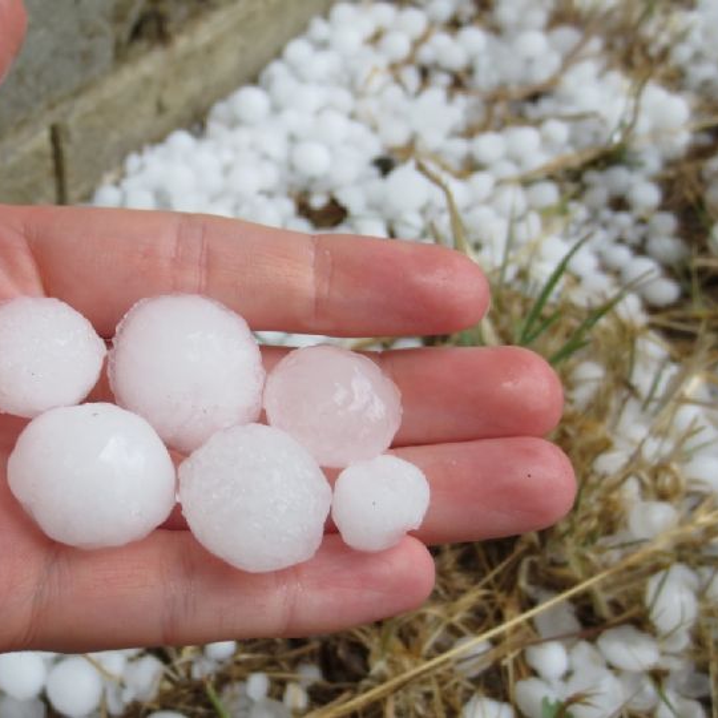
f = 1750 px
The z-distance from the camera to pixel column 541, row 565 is 29.7 cm.
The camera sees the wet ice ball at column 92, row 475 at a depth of 24.8 cm.
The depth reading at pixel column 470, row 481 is 26.3 cm.
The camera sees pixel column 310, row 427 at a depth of 26.4 cm.
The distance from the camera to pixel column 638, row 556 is 29.1 cm.
